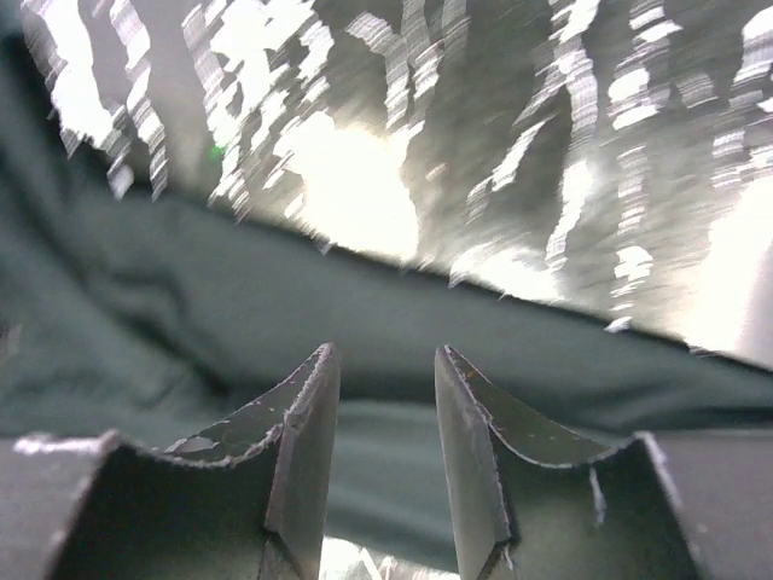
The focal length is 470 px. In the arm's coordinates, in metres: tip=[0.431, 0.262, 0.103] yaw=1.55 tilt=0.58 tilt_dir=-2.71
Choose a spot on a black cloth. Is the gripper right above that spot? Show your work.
Black cloth: pixel (151, 314)
Going straight down, the gripper lands at: (438, 273)
Offset right in the picture ≈ -0.172 m
Offset up in the picture ≈ -0.039 m
Picture right, in the arm's axes = (cos(yaw), sin(yaw)) = (cos(1.55), sin(1.55)) = (0.021, 1.000)
Picture up, in the arm's axes = (-sin(yaw), cos(yaw)) = (-1.000, 0.021)
Move = offset right * picture right + offset up * picture up = -0.172 * (0.021, 1.000) + (-0.039) * (-1.000, 0.021) = (0.035, -0.173) m
New position = tip + move = (0.431, 0.262) + (0.035, -0.173) = (0.466, 0.089) m
Distance to move = sqrt(0.035^2 + (-0.173)^2) = 0.177 m
Lined up (within 0.02 m)? 0.177 >= 0.02, so no
